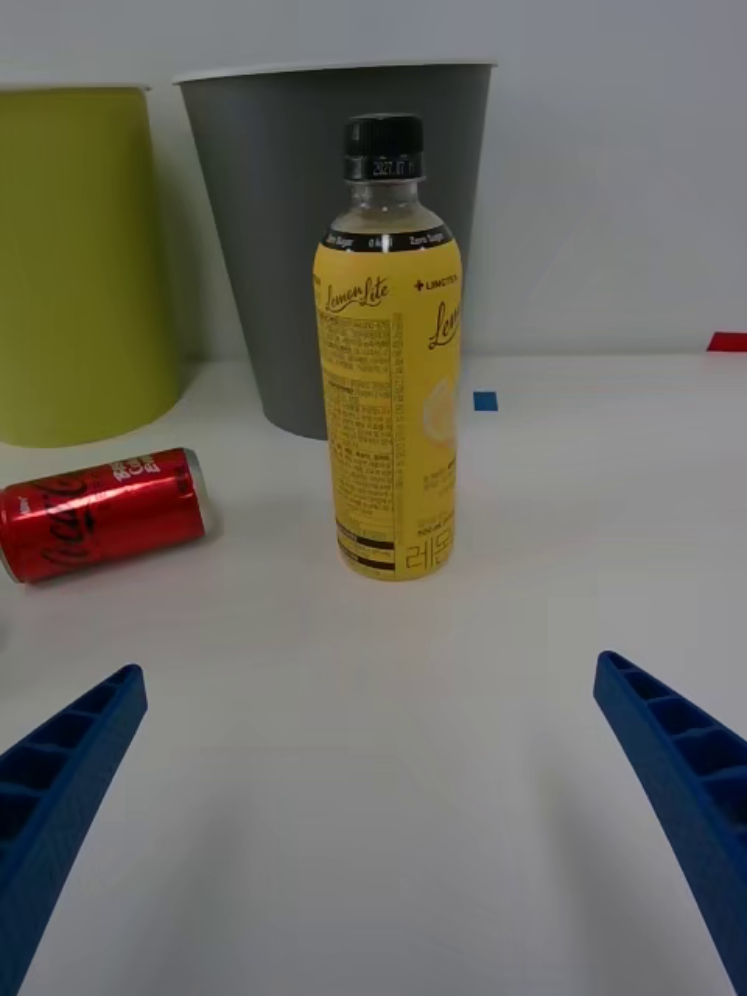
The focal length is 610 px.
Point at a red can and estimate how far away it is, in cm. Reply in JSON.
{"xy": [105, 512], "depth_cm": 31.3}
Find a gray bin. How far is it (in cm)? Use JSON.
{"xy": [280, 235], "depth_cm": 36.6}
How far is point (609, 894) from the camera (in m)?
0.192
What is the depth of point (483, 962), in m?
0.178
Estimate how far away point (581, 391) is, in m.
0.509
